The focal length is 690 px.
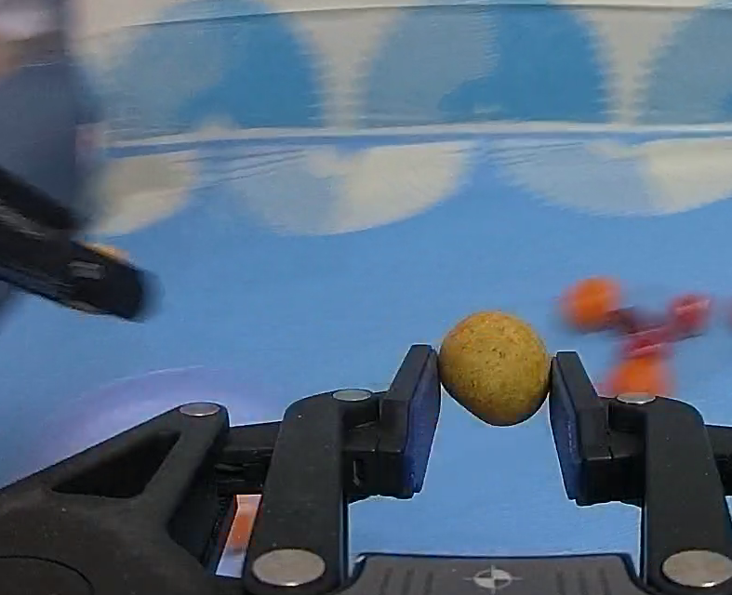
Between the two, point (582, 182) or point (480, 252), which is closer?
point (480, 252)

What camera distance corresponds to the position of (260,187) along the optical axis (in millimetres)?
743

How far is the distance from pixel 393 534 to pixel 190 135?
1.853ft

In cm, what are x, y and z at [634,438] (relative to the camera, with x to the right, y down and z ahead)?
(3.9, 2.2, 9.8)

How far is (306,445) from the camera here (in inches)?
3.58

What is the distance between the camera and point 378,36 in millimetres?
707

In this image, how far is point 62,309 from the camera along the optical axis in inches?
24.36

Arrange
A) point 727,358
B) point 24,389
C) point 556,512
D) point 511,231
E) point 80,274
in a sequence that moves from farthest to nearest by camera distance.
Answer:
point 511,231, point 24,389, point 727,358, point 556,512, point 80,274

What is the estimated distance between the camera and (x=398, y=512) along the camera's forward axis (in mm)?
385

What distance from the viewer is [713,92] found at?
25.89 inches

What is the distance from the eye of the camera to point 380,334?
522mm

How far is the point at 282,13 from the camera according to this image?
0.713 meters

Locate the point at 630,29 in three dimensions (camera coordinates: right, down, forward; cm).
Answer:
(27.1, -27.9, 64.9)

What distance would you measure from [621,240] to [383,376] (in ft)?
0.775

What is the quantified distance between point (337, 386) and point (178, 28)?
1.578 ft

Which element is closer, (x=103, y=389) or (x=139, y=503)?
(x=139, y=503)

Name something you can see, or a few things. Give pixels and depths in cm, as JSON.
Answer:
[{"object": "smaller yellow-tan fruit", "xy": [495, 368], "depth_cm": 13.6}]

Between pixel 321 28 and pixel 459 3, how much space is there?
0.498ft
